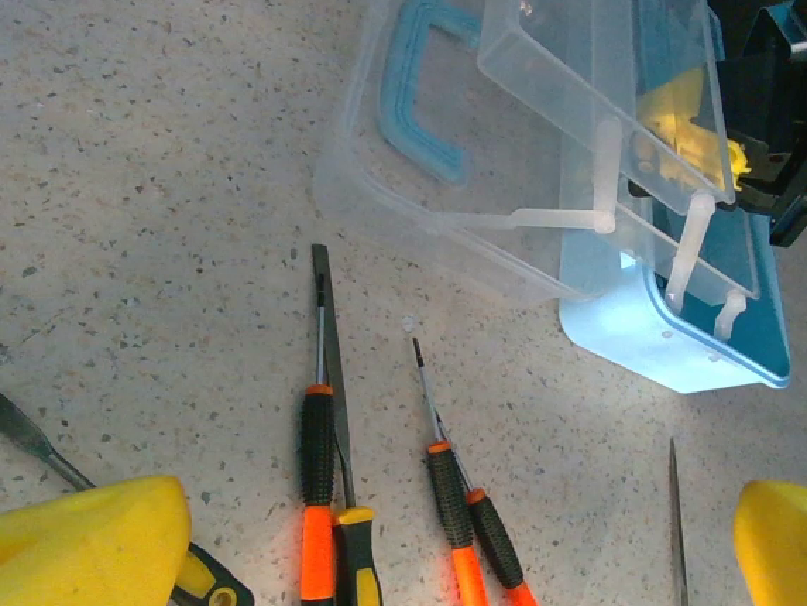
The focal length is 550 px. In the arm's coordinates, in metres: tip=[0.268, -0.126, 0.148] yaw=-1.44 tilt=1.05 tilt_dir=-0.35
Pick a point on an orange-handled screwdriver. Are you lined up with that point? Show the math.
Orange-handled screwdriver: at (440, 456)
Spot straight below the gripper: (218, 523)
Gap right in the image ≈ 0.088 m
Gap up in the image ≈ 0.031 m
Image right, in the arm's axes = (cos(yaw), sin(yaw)) = (cos(-1.44), sin(-1.44)) = (0.130, -0.991)
Image up, in the arm's axes = (-sin(yaw), cos(yaw)) = (0.991, 0.130)
Move = gap right × image right + gap up × image up = 0.088 × (0.130, -0.991) + 0.031 × (0.991, 0.130) = (0.042, -0.083) m
New position = tip + move = (0.268, -0.126) + (0.042, -0.083) = (0.310, -0.209) m
Distance to move = √(0.042² + (-0.083)²) = 0.093 m
Lined up (within 0.02 m)? 0.093 ≥ 0.02, so no
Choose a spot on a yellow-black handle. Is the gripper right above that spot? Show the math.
Yellow-black handle: at (208, 591)
Spot straight below the gripper: (218, 523)
Gap right in the image ≈ -0.005 m
Gap up in the image ≈ -0.021 m
Image right, in the arm's axes = (cos(yaw), sin(yaw)) = (cos(-1.44), sin(-1.44)) = (0.130, -0.991)
Image up, in the arm's axes = (-sin(yaw), cos(yaw)) = (0.991, 0.130)
Move = gap right × image right + gap up × image up = -0.005 × (0.130, -0.991) + (-0.021) × (0.991, 0.130) = (-0.021, 0.002) m
New position = tip + move = (0.268, -0.126) + (-0.021, 0.002) = (0.247, -0.124) m
Distance to move = √((-0.021)² + 0.002²) = 0.021 m
Lined up (within 0.02 m)? 0.021 ≥ 0.02, so no
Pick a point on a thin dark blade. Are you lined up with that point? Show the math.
Thin dark blade: at (679, 561)
Spot straight below the gripper: (218, 523)
Gap right in the image ≈ 0.276 m
Gap up in the image ≈ -0.015 m
Image right, in the arm's axes = (cos(yaw), sin(yaw)) = (cos(-1.44), sin(-1.44)) = (0.130, -0.991)
Image up, in the arm's axes = (-sin(yaw), cos(yaw)) = (0.991, 0.130)
Move = gap right × image right + gap up × image up = 0.276 × (0.130, -0.991) + (-0.015) × (0.991, 0.130) = (0.021, -0.275) m
New position = tip + move = (0.268, -0.126) + (0.021, -0.275) = (0.289, -0.401) m
Distance to move = √(0.021² + (-0.275)²) = 0.276 m
Lined up (within 0.02 m)? 0.276 ≥ 0.02, so no
